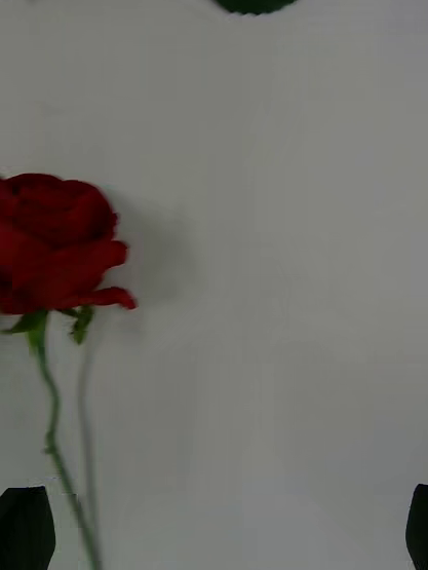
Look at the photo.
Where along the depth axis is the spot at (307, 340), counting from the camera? Approximately 24.4cm.
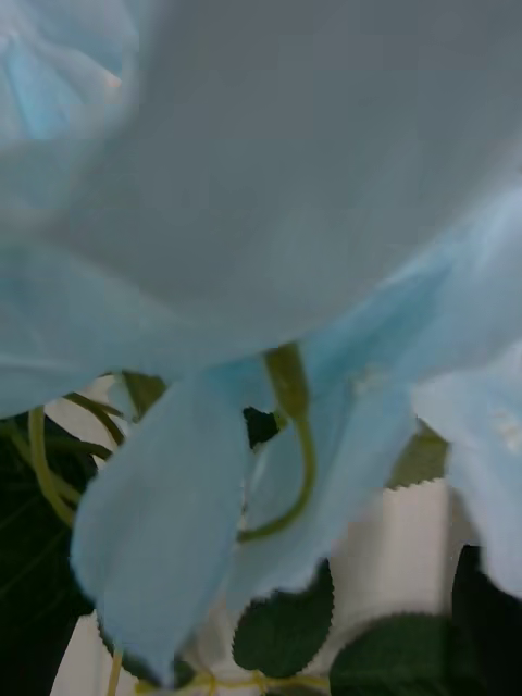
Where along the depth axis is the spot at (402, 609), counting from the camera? Approximately 15.0cm.
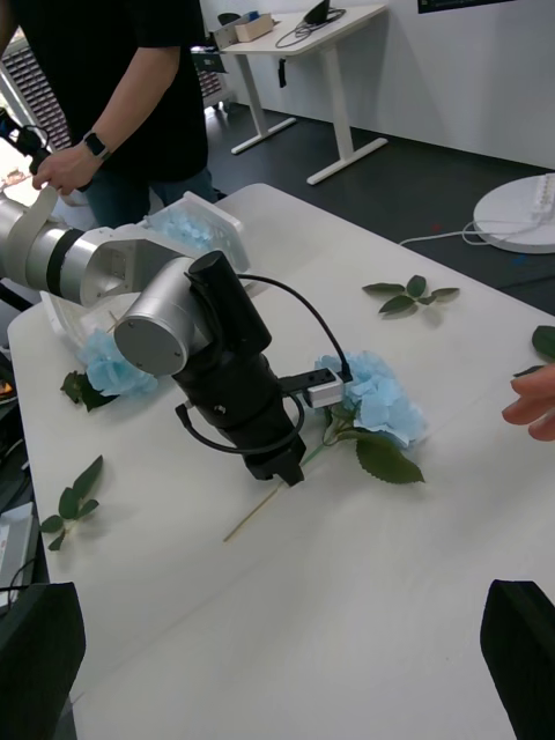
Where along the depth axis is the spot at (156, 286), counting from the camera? Approximately 39.2cm.
